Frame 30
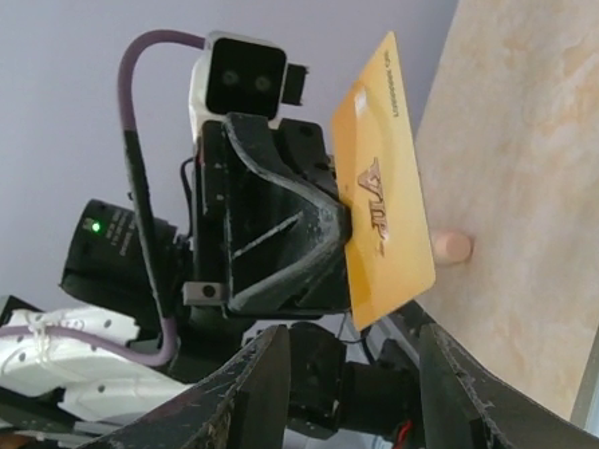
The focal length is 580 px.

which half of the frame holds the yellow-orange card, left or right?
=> right
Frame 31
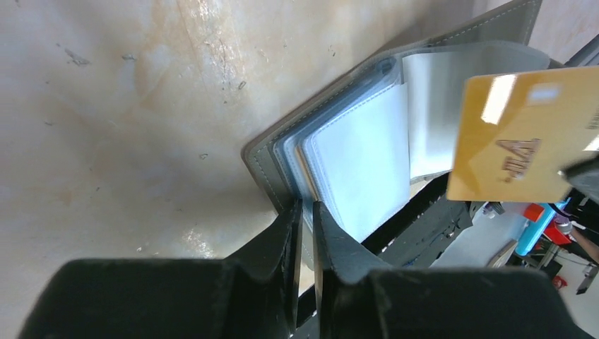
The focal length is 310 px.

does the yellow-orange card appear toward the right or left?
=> right
